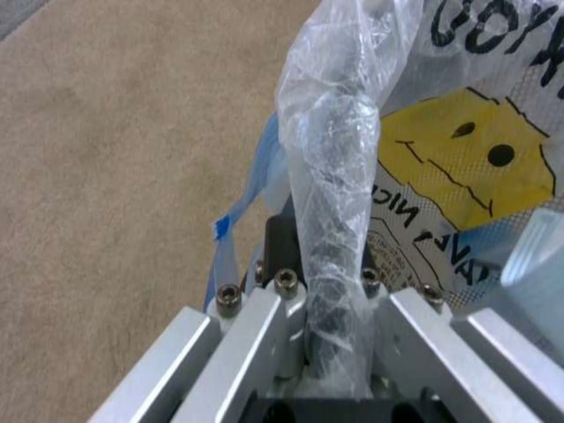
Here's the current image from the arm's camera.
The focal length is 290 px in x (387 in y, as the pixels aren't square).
Give an estimate of the distance between the spot at pixel (469, 378) and the spot at pixel (455, 51). [centimetres] Answer: It comes to 14.0 centimetres.
Depth order question: does the spot at pixel (227, 393) come after the spot at pixel (320, 24) going away from the camera? Answer: No
closer one? the spot at pixel (469, 378) / the spot at pixel (50, 185) Answer: The spot at pixel (469, 378) is nearer the lens.
Checking: how far is the spot at pixel (455, 51) from my camera right now, in centimetres? Answer: Depth: 15.4 centimetres.
Roughly how far is the spot at pixel (524, 158) from the spot at pixel (50, 185) in the actual scene, in centimetres? Answer: Roughly 61.4 centimetres.
